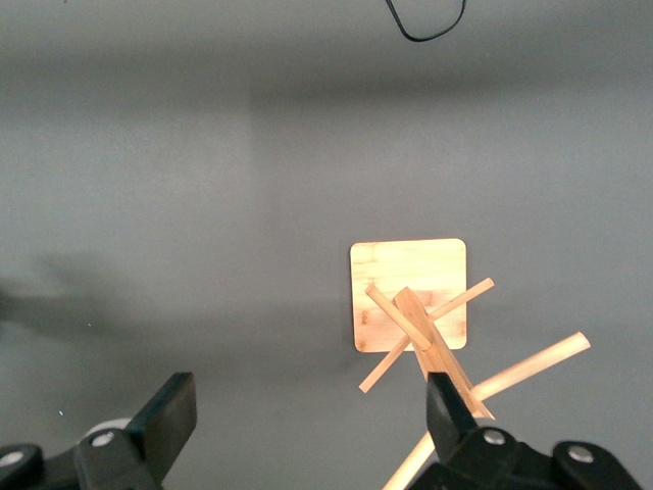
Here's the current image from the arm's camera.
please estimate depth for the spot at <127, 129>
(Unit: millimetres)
572 mm
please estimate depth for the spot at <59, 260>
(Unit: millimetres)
600 mm
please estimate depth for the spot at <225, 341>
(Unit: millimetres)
601 mm
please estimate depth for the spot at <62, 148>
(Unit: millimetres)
580 mm
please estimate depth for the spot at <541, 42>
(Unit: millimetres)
530 mm
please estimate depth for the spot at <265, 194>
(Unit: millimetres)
572 mm
